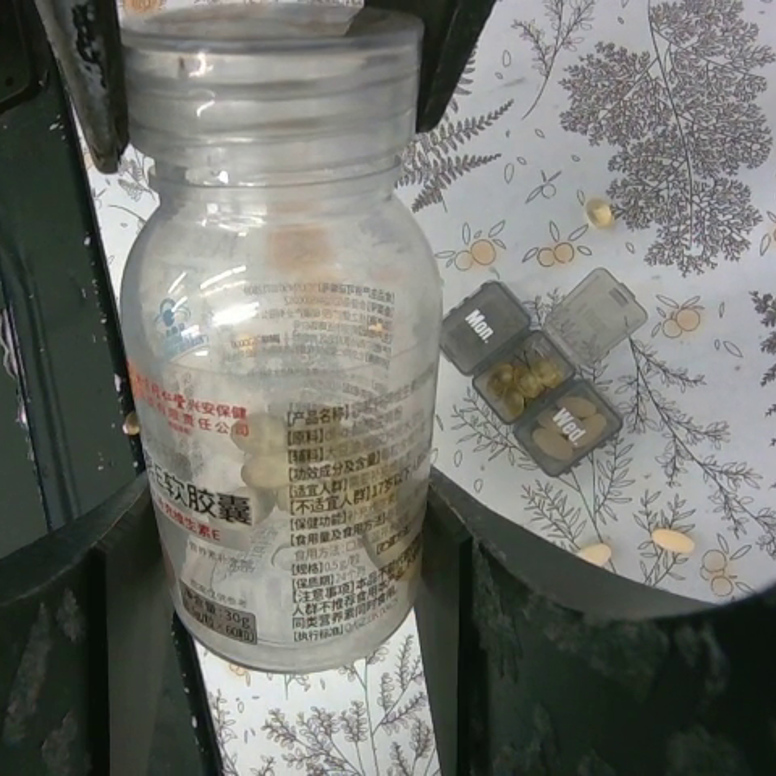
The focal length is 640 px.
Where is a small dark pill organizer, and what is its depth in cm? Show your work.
Pixel: (487, 332)
Edge pixels: (491, 408), (629, 291)
Apparent size = √((629 − 491)² + (408 − 291)²) = 181 px
True size ≈ 7.7 cm
Distance from the camera = focal length × true size ÷ apparent size = 640 × 7.7 ÷ 181 = 27.2 cm
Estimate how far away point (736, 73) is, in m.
0.284
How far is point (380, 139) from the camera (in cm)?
7.8
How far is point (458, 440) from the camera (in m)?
0.301
